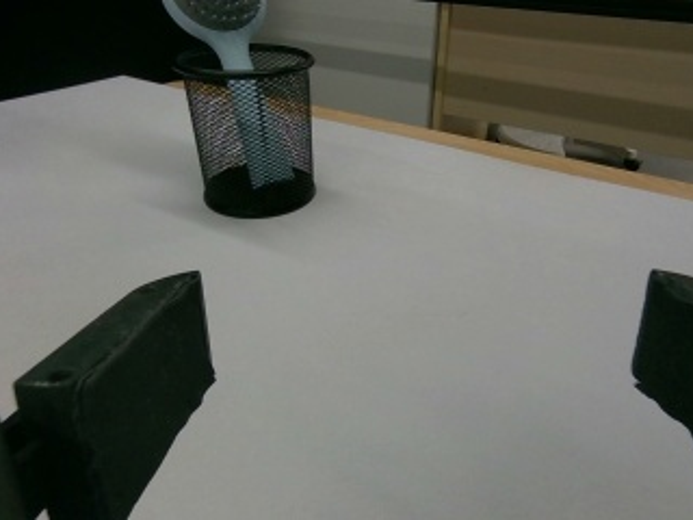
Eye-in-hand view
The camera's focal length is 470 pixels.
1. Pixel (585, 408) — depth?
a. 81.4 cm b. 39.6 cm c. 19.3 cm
c.
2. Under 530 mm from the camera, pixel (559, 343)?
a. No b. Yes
b.
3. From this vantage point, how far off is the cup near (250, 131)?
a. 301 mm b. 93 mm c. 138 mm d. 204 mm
a.
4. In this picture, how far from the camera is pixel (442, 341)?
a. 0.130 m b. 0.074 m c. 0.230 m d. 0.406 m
c.
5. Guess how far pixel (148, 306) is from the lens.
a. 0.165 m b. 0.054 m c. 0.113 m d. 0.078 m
d.
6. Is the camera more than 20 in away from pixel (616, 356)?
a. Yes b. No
b.
